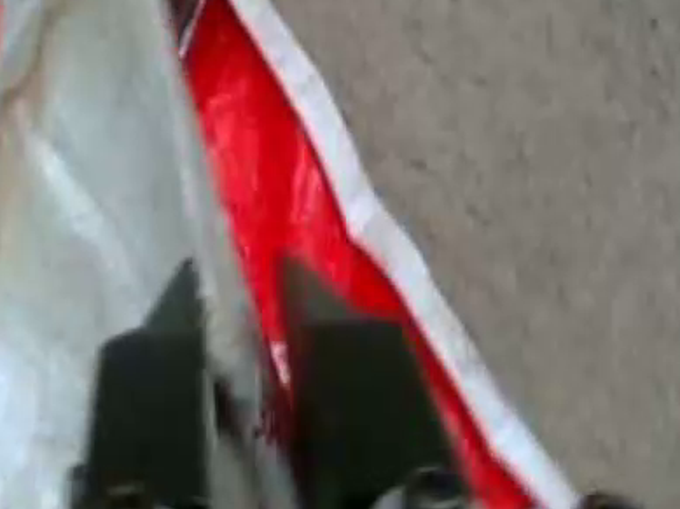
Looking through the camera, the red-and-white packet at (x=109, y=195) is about 13.7 centimeters away.
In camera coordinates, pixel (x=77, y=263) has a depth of 13.7 centimeters.
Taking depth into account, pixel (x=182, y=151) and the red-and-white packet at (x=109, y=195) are 1.4 centimeters apart.
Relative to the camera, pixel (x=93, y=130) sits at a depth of 13.8 centimeters.
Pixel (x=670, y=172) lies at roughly 21.8 centimeters from the camera.
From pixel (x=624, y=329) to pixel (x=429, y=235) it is 4.2 centimeters.
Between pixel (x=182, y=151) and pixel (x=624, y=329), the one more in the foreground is pixel (x=182, y=151).
